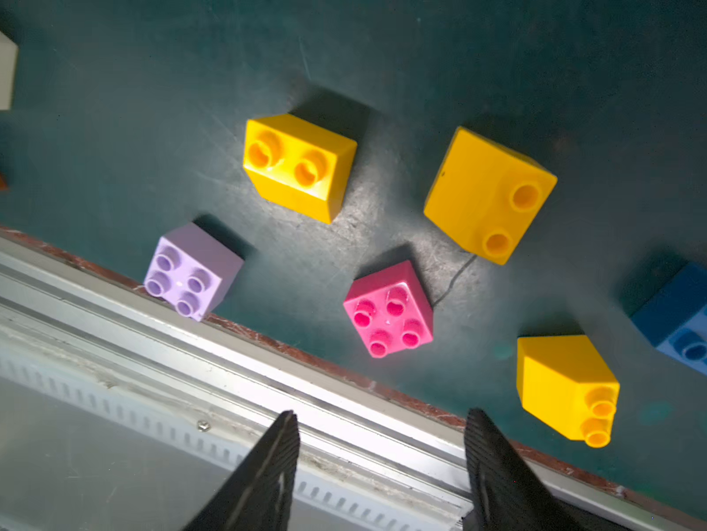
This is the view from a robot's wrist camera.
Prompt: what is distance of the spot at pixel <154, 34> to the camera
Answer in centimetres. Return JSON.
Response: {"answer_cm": 12.5}

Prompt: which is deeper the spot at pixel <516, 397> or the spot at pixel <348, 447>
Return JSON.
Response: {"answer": "spot at pixel <348, 447>"}

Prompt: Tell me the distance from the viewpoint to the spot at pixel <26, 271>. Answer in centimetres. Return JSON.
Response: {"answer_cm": 21.1}

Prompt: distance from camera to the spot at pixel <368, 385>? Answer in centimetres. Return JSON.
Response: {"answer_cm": 18.7}

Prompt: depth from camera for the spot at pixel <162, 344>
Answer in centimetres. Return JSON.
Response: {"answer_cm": 21.1}

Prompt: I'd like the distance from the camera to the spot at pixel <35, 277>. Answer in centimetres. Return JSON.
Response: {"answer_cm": 21.0}

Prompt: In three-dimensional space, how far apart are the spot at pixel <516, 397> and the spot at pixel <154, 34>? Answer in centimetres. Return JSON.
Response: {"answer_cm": 23.6}

